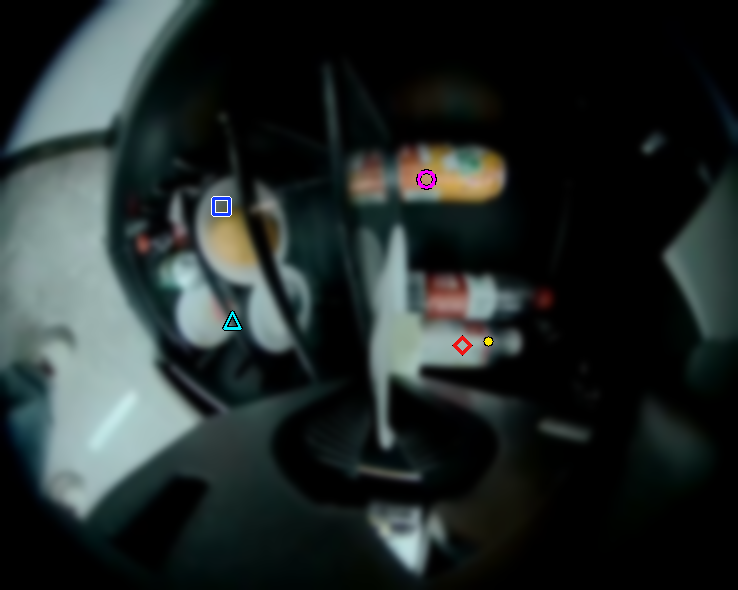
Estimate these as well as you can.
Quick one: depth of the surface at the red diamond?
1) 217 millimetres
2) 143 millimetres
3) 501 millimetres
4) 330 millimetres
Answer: 1
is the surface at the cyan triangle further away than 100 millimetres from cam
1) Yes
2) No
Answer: 1
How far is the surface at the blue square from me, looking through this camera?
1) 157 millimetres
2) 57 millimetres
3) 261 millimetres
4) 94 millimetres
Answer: 1
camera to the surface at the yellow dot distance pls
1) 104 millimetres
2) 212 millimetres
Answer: 2
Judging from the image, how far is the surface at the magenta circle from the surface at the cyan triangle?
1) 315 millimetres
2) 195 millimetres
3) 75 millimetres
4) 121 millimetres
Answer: 1
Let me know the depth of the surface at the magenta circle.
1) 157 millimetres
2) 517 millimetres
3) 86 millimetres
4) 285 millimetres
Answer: 1
